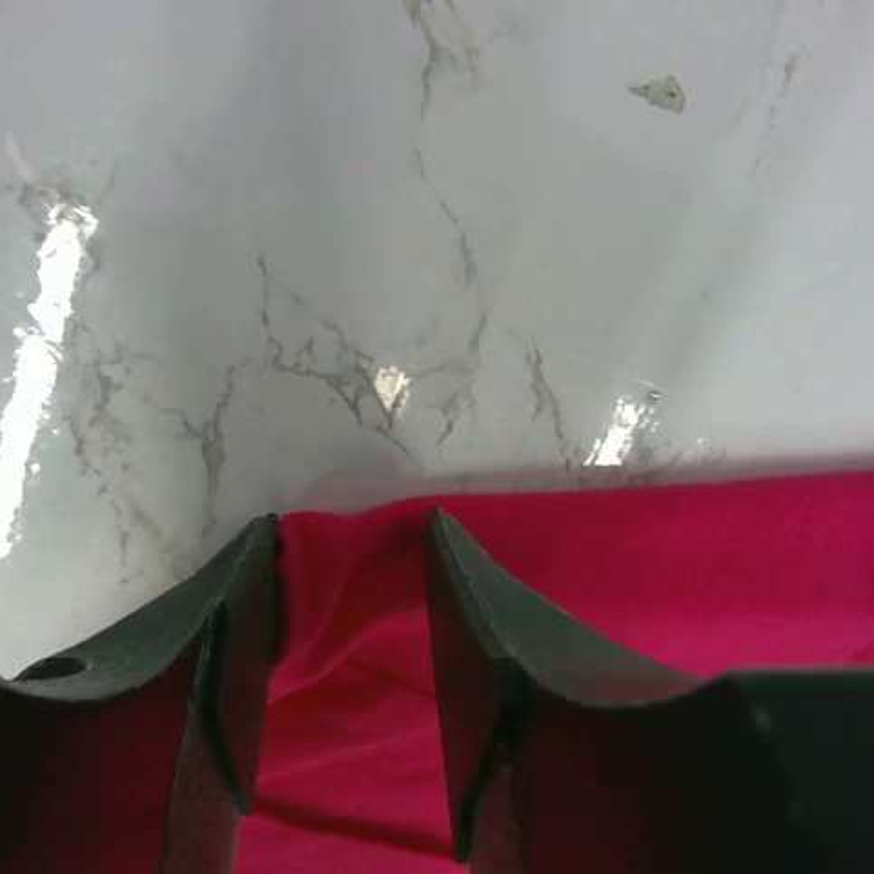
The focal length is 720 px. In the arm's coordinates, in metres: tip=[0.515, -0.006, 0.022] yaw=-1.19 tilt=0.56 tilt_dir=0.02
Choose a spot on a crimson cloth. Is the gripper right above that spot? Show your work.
Crimson cloth: at (803, 569)
Going straight down, the gripper lands at: (350, 528)
Error right in the image: about 0.112 m
Error up in the image: about -0.022 m
Image right, in the arm's axes = (cos(yaw), sin(yaw)) = (cos(-1.19), sin(-1.19)) = (0.372, -0.928)
Image up, in the arm's axes = (-sin(yaw), cos(yaw)) = (0.928, 0.372)
Move = error right * image right + error up * image up = 0.112 * (0.372, -0.928) + (-0.022) * (0.928, 0.372) = (0.021, -0.112) m
Goal = tip + move = (0.515, -0.006) + (0.021, -0.112) = (0.536, -0.118) m
Distance to move = sqrt(0.021^2 + (-0.112)^2) = 0.114 m
Lined up (within 0.02 m)? 0.114 >= 0.02, so no
